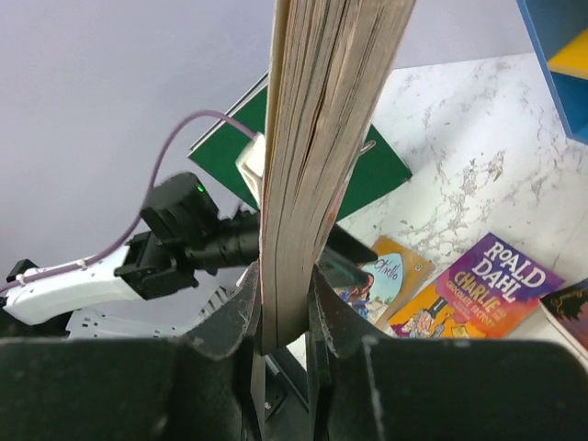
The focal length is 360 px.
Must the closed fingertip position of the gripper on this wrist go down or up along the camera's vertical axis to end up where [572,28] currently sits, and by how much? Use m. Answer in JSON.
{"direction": "up", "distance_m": 0.245}

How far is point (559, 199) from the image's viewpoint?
475 millimetres

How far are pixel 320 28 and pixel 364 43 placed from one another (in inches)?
0.47

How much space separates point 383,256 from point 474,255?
156 millimetres

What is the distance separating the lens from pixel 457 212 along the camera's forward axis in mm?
572

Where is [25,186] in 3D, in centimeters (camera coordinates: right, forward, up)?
(-52.2, 69.5, 6.9)

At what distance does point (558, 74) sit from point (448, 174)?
0.218m

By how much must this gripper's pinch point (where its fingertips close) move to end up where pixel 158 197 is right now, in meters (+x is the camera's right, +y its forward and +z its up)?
(-0.135, 0.217, 0.045)

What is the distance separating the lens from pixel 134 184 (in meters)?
0.786

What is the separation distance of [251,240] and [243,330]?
30.4 centimetres

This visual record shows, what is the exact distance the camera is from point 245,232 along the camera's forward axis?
387 mm

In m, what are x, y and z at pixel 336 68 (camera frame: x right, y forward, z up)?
(0.011, 0.089, 0.038)

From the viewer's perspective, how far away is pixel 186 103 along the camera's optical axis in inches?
31.10

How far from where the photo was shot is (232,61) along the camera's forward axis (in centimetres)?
80.9

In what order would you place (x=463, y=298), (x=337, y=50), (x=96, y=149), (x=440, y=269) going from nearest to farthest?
(x=337, y=50)
(x=463, y=298)
(x=440, y=269)
(x=96, y=149)

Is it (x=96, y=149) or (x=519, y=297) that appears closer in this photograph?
(x=519, y=297)

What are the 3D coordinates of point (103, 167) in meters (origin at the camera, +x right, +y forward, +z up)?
(-0.397, 0.749, 0.112)

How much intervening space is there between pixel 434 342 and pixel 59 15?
2.777ft

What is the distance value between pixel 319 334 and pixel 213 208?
0.327 m

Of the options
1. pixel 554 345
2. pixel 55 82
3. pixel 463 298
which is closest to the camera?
pixel 554 345

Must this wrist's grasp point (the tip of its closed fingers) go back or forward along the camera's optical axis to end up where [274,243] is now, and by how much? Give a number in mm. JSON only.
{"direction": "back", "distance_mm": 32}

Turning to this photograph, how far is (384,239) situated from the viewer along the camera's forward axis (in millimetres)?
644

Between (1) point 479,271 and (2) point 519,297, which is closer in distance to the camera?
(2) point 519,297

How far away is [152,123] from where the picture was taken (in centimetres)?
76.8

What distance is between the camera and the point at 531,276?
42.4 centimetres

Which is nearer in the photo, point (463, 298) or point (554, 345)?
point (554, 345)

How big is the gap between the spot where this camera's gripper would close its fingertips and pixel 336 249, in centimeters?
28.0
